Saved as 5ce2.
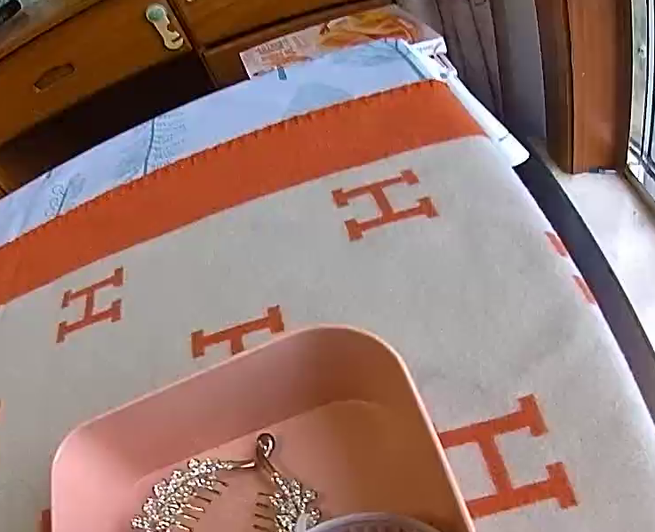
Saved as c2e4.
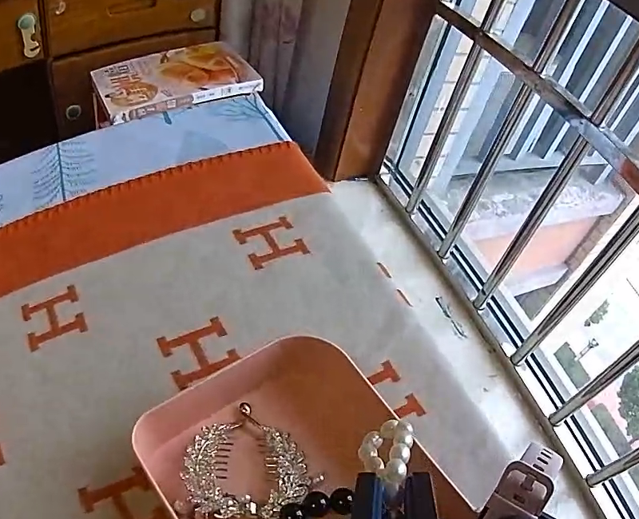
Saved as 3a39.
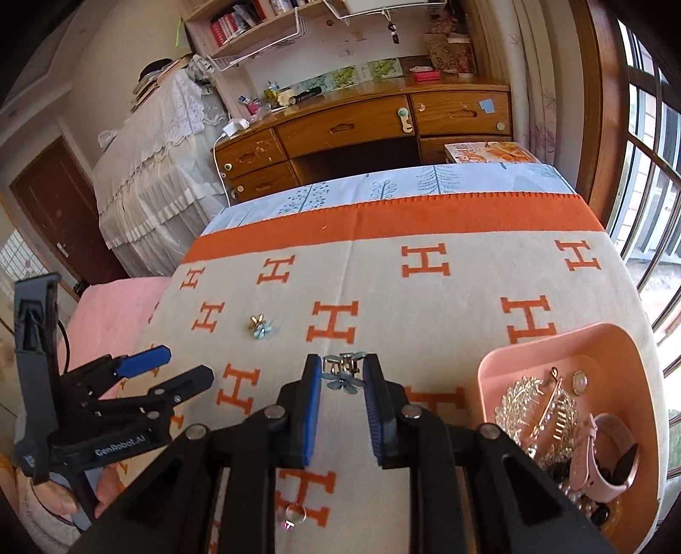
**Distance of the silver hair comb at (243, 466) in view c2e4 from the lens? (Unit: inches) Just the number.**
10.3

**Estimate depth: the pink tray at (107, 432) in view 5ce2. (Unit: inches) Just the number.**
7.1

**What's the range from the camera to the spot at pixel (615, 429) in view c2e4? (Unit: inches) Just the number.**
22.9

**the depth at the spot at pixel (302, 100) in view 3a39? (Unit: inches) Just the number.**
39.6

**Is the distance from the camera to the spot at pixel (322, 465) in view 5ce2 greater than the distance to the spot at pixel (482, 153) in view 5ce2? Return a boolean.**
False

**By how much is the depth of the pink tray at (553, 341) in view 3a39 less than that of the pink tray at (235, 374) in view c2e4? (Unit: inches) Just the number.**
5.9

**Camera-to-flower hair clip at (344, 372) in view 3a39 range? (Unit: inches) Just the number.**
4.9

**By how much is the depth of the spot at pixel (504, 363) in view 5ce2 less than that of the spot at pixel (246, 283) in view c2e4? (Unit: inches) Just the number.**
6.0

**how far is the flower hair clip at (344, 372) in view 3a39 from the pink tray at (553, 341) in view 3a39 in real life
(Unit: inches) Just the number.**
5.1

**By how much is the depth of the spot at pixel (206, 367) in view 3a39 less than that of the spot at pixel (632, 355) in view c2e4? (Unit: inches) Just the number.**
14.0

